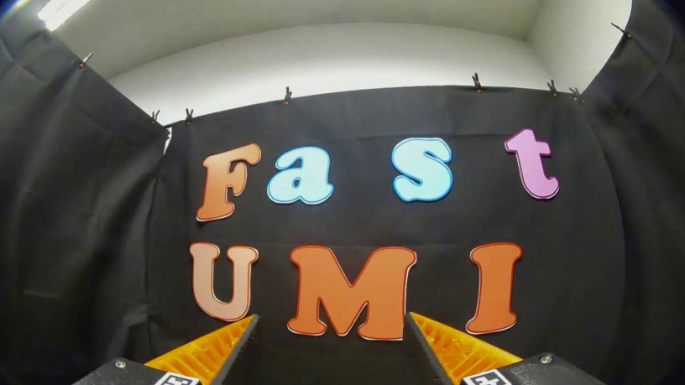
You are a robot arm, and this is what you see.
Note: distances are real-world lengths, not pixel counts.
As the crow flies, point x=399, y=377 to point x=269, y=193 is 81.7 centimeters.
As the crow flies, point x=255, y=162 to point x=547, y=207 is 107.7 centimeters.
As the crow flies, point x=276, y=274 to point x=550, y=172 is 100.7 centimeters.
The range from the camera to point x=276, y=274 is 82.0 centimeters.
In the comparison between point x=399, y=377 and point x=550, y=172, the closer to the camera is point x=399, y=377.
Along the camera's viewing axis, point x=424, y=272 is 72.0 centimeters out.
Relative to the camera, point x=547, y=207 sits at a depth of 71.0 centimeters.
